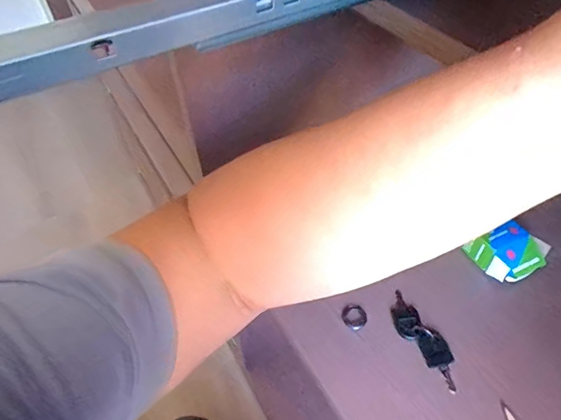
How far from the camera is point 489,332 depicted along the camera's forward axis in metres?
0.417

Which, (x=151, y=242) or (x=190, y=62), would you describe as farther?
(x=190, y=62)

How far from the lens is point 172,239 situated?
28.0cm

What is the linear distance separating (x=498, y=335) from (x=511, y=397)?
57mm

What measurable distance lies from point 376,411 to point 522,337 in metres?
0.155

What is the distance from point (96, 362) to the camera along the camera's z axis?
226mm

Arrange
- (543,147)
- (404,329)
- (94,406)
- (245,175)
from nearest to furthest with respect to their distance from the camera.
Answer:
(543,147), (94,406), (245,175), (404,329)

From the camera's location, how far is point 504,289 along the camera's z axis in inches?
17.34

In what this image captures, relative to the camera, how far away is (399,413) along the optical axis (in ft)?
1.226

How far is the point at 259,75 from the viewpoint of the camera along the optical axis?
16.79 inches

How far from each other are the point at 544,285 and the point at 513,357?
80 mm

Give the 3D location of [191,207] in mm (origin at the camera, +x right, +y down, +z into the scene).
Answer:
(-56, -2, 280)

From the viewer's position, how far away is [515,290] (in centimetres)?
43.7

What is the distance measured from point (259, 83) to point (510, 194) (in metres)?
0.298

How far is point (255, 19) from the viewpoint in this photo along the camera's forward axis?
24.2cm

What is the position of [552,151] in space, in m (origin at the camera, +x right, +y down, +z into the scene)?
(0.094, -0.020, 0.153)

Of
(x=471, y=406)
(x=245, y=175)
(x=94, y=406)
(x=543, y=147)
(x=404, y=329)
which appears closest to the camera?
(x=543, y=147)

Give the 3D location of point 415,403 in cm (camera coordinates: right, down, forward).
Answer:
(11.5, 16.5, 37.8)

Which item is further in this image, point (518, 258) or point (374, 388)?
point (518, 258)

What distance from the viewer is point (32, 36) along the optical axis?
0.224m

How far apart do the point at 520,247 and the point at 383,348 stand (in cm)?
17.1

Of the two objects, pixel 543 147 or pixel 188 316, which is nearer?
pixel 543 147

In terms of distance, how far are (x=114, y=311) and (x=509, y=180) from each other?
0.197 metres
